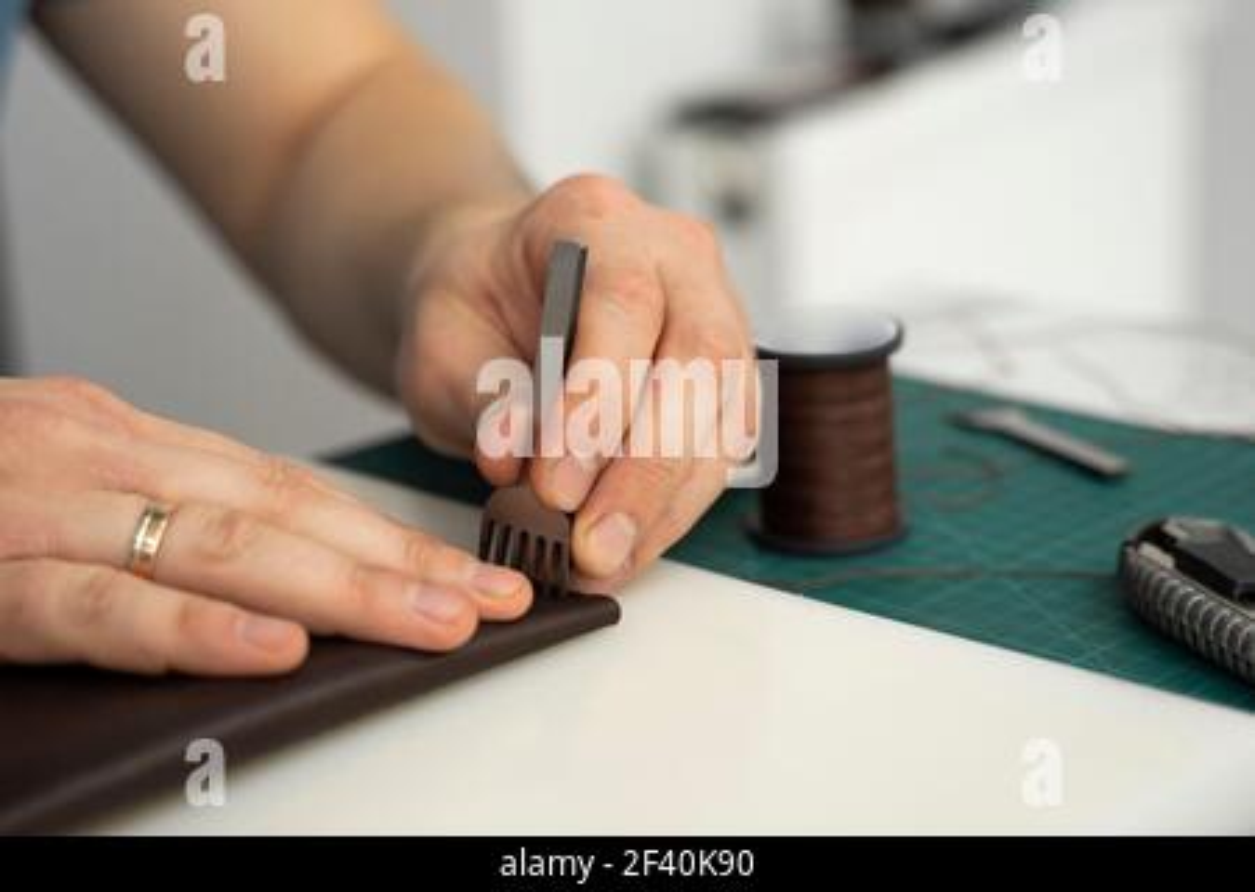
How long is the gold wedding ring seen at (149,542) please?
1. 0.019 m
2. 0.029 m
1. 0.019 m
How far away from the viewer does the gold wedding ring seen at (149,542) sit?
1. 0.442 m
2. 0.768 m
2. 0.768 m
